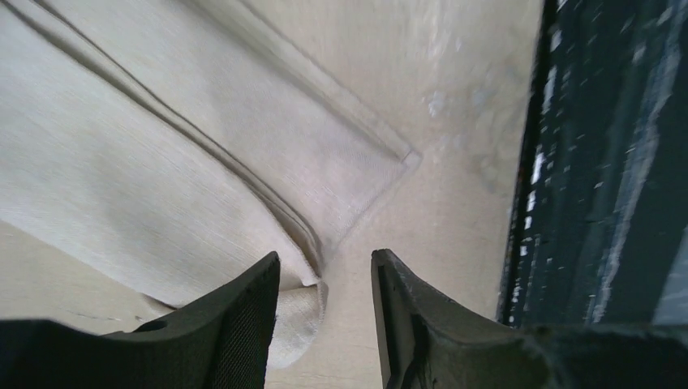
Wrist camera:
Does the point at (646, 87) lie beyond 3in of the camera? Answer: Yes
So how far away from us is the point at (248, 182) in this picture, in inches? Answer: 7.7in
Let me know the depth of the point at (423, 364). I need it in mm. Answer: 73mm
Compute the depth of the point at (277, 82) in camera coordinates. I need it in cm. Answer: 17.6cm
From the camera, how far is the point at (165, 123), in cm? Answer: 17.9cm
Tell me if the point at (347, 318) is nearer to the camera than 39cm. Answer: Yes
